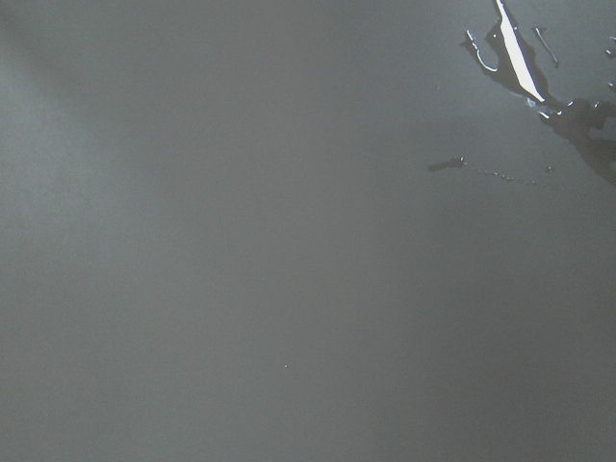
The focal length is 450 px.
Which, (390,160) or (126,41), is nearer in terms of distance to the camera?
(390,160)

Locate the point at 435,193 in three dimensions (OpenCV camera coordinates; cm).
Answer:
(12.6, -3.9, 44.5)

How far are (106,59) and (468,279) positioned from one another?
43.9 centimetres

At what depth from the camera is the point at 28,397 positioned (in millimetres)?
398

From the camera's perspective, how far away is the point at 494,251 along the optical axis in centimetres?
43.1

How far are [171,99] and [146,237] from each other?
149mm

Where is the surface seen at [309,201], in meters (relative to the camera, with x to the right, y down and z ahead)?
(0.001, -0.032, 0.443)

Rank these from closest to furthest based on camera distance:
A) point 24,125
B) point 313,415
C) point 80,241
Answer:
point 313,415 → point 80,241 → point 24,125

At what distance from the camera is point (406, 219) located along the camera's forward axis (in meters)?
0.438

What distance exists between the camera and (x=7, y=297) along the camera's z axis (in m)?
0.419

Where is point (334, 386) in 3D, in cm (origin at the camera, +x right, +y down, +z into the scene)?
(2.3, 13.7, 40.1)

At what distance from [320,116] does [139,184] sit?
0.645 feet

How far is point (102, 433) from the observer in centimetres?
39.1

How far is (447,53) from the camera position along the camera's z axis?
48.3cm

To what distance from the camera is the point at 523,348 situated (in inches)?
16.09

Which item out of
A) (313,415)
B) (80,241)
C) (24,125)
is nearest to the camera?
(313,415)

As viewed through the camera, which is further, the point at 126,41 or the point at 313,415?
the point at 126,41

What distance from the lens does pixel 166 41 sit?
1.595ft

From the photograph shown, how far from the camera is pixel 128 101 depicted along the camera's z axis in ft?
1.539

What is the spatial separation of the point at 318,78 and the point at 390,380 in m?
0.313

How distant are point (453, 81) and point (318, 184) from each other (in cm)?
18.5

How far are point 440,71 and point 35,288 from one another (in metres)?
0.461

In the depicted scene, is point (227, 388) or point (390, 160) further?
point (390, 160)
